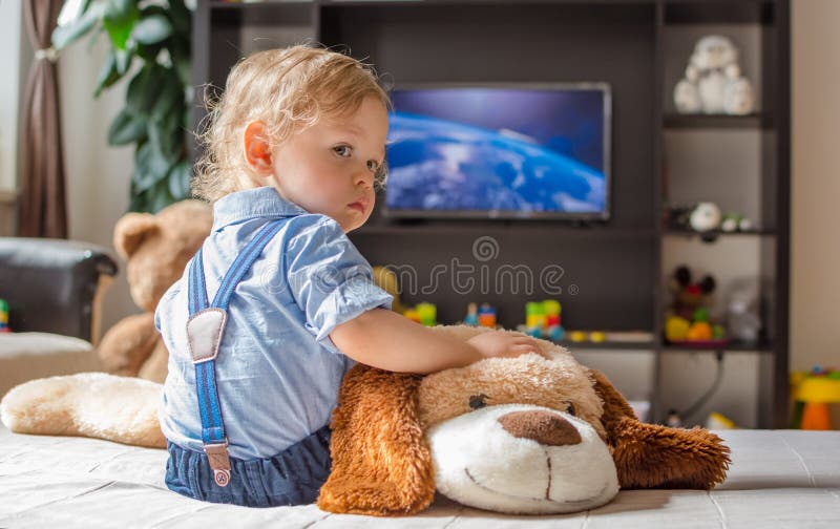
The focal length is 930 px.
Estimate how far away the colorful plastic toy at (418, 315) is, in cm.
335.7
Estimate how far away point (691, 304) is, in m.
3.30
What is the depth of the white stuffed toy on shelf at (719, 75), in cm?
324.6
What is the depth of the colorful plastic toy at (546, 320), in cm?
330.7
